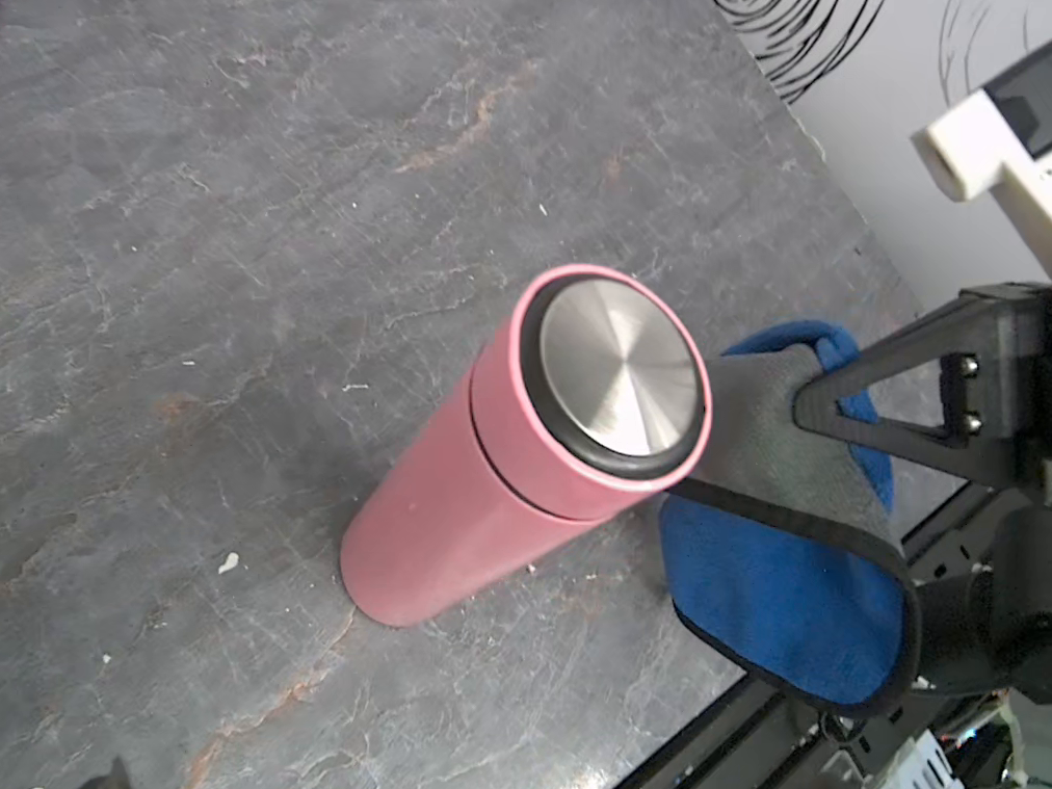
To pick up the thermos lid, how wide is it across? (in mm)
56
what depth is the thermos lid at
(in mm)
186
